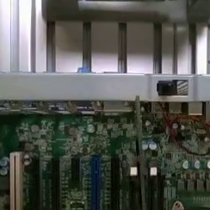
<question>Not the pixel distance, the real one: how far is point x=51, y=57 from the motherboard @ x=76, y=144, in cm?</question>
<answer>Just about 10.3 cm.</answer>
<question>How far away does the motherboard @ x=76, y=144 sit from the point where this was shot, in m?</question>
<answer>Estimated at 0.360 m.</answer>
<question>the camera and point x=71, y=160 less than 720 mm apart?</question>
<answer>yes</answer>
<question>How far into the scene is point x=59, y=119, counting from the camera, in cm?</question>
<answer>Around 36.1 cm.</answer>
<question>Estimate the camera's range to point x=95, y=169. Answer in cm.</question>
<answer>It's about 35.0 cm away.</answer>
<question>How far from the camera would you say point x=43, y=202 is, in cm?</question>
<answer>It's 35.4 cm away.</answer>
